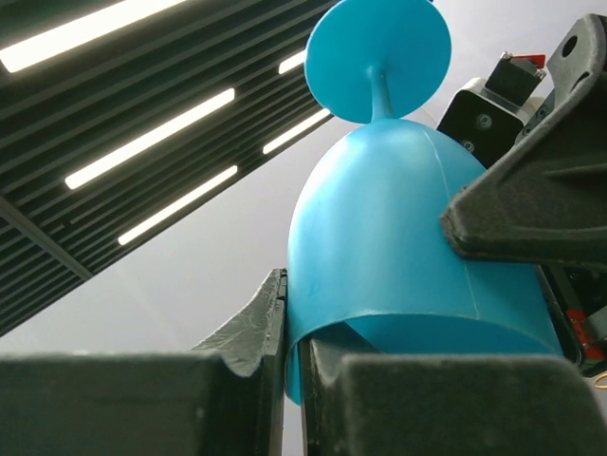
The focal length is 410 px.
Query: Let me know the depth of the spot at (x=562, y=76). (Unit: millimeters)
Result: Approximately 146 mm.
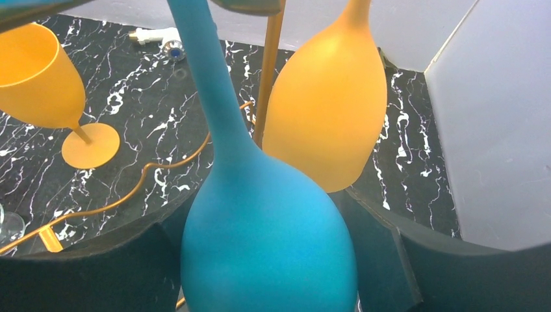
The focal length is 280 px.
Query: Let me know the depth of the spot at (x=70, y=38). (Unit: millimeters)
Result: Approximately 487 mm.
